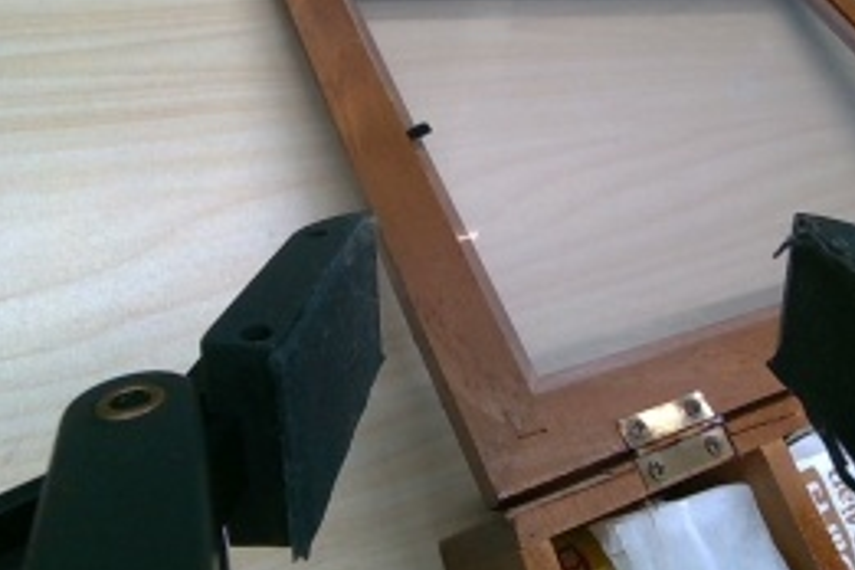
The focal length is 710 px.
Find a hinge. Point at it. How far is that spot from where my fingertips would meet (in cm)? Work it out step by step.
Where the fingertips would meet: at (584, 276), depth ~ 11.4 cm
Hinge: at (676, 437), depth ~ 15.4 cm
Ahead = object depth - fingertip depth = 15.4 - 11.4 = 4.0 cm
Right of the fingertips ~ 2.3 cm
Down from the fingertips ~ 3.7 cm
Distance = sqrt(ahead**2 + right**2 + down**2) = sqrt(4.0**2 + 2.3**2 + 3.7**2) = 5.9 cm
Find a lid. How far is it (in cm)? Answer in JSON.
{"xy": [607, 99], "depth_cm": 27.1}
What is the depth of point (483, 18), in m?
0.268
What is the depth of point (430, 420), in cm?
18.7
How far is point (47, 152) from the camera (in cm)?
18.5
